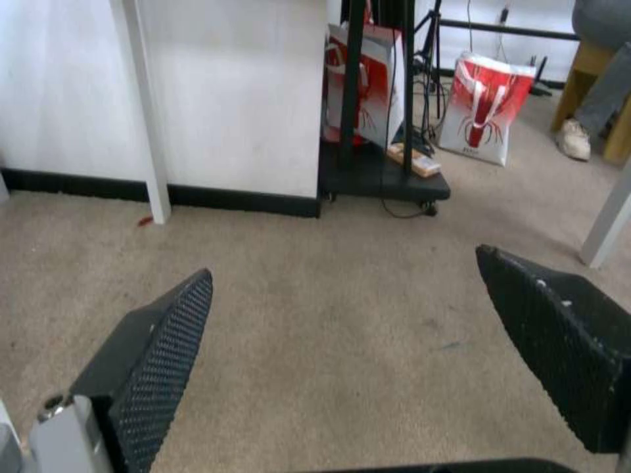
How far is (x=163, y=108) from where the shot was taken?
2.720 ft

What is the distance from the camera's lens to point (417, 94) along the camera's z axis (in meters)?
2.02

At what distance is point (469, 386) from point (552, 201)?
90.9 cm

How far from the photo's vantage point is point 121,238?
81.3 cm

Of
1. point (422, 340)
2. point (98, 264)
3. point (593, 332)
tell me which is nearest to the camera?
point (593, 332)

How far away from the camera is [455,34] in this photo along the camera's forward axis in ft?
8.48

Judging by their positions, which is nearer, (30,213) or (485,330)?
(485,330)

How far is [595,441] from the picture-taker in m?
0.07

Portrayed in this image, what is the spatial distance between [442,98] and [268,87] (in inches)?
67.77

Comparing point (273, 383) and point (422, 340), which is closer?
point (273, 383)

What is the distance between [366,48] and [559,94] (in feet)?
8.35

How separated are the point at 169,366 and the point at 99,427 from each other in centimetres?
2.2

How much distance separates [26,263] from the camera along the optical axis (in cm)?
72.0

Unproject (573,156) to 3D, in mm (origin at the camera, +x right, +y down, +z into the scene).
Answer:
(1245, -322, 1554)

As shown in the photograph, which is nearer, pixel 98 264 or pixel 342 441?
pixel 342 441

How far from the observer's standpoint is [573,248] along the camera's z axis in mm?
980

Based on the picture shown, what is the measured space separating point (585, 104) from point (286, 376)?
6.023 feet

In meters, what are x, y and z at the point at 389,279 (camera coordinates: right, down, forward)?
(0.176, 0.068, 0.795)

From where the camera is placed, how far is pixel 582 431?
0.246 ft

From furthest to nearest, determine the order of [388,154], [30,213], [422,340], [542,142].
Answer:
[542,142] → [388,154] → [30,213] → [422,340]

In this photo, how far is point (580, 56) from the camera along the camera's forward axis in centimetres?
171.7

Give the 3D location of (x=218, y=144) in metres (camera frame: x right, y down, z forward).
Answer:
(-0.273, -0.203, 0.870)

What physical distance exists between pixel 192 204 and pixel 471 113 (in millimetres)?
1152
